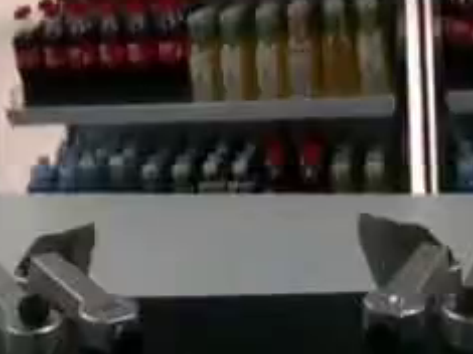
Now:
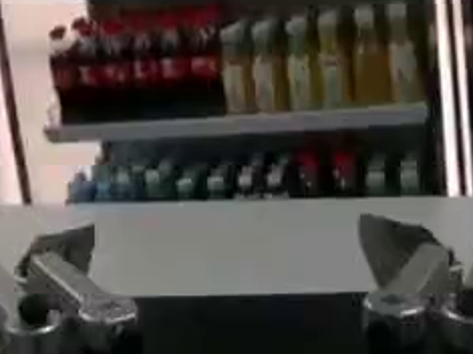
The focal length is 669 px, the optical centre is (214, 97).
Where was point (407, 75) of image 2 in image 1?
[375, 66]
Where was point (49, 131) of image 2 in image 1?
[11, 113]
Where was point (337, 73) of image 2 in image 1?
[305, 62]
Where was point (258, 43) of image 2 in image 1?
[226, 29]
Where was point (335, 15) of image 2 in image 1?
[304, 3]
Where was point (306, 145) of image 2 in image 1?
[273, 134]
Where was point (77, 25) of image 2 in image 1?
[43, 5]
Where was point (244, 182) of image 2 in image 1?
[209, 169]
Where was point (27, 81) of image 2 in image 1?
out of view
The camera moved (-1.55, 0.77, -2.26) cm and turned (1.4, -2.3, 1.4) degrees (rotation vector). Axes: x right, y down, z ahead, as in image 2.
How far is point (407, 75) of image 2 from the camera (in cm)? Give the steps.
In image 1: (375, 66)
Lens distortion: small
Without the rotation = (375, 66) rotated by (-1.4, 2.3, -1.4) degrees = (403, 78)
Shift in x = 403 − 407 = -4 px, too small to triangulate
Estimated depth ≈ 136.3 cm
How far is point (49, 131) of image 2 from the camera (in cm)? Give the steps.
In image 1: (11, 113)
Lens distortion: small
Without the rotation = (11, 113) rotated by (-1.4, 2.3, -1.4) degrees = (40, 134)
Shift in x = 40 − 49 = -9 px, too small to triangulate
Estimated depth ≈ 162.9 cm
